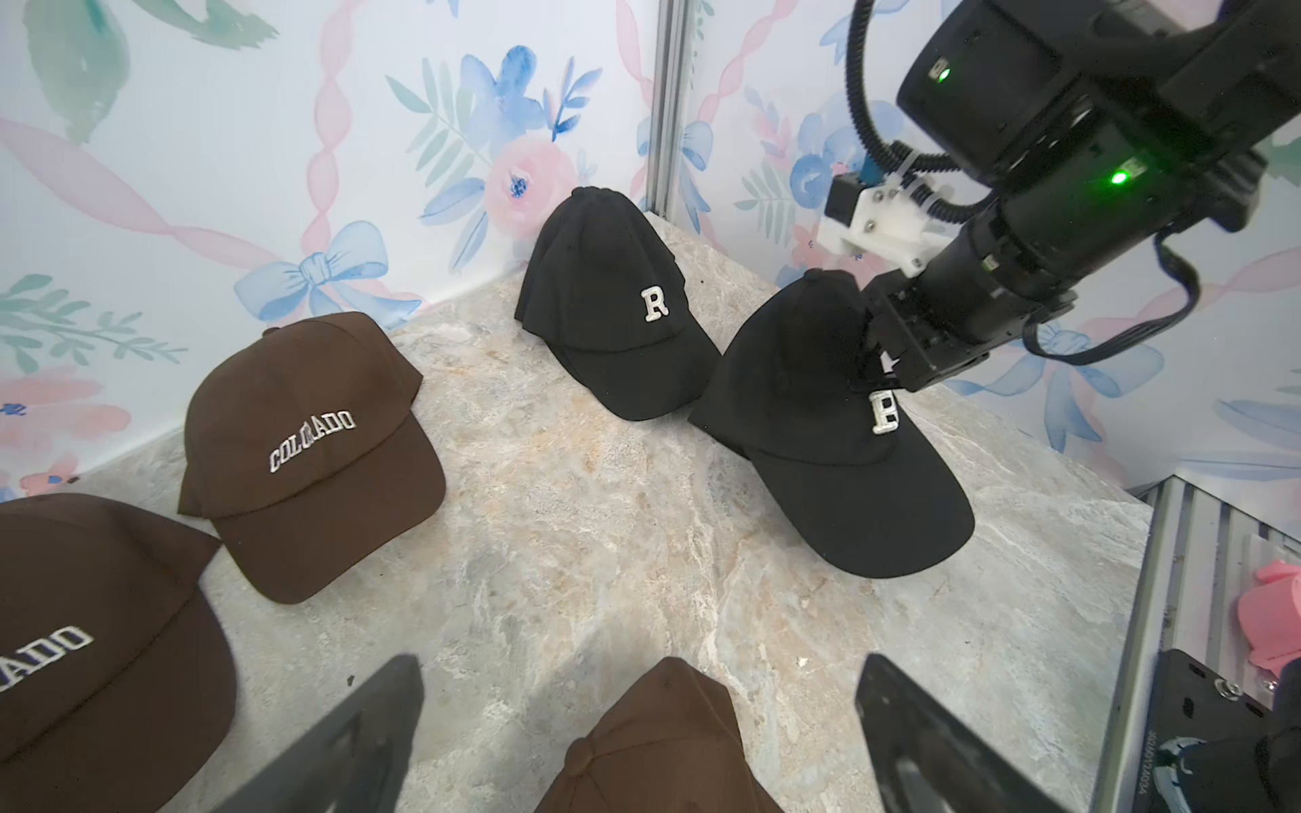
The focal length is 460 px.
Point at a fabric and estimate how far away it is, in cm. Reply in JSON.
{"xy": [661, 755], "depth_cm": 22.5}
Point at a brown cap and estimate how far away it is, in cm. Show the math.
Pixel: (314, 472)
Endpoints: (238, 352), (372, 550)
Apparent size = √((372 − 238)² + (550 − 352)²) = 239 px
Physical size ≈ 18.8 cm
Distance = focal length × physical size / apparent size = 460 × 18.8 / 239 = 36.2 cm
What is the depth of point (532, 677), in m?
0.327
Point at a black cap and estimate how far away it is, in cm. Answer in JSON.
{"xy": [797, 402], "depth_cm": 34.0}
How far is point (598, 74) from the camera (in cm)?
58.4
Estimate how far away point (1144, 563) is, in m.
0.417
